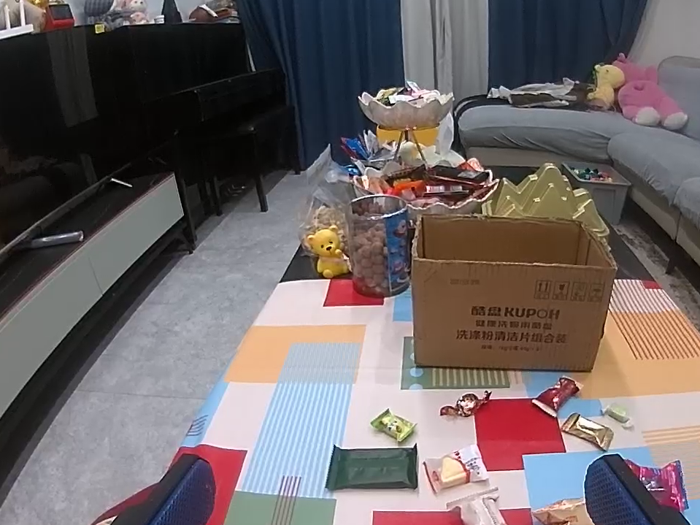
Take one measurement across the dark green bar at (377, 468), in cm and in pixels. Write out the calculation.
True span ≈ 9.2 cm
Opposite edges: (327, 469), (417, 468)
Span in pixels = sqrt((417 - 327)^2 + (469 - 468)^2) = 90 px
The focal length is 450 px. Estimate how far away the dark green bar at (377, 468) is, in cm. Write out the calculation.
Depth = focal length * true span / span in pixels = 450 * 9.2 / 90 = 46.0 cm
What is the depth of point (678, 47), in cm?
220.8
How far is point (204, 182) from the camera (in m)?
2.17
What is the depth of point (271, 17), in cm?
228.6
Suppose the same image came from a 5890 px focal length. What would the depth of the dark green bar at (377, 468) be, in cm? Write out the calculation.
Depth = focal length * true span / span in pixels = 5890 * 9.2 / 90 = 602.1 cm
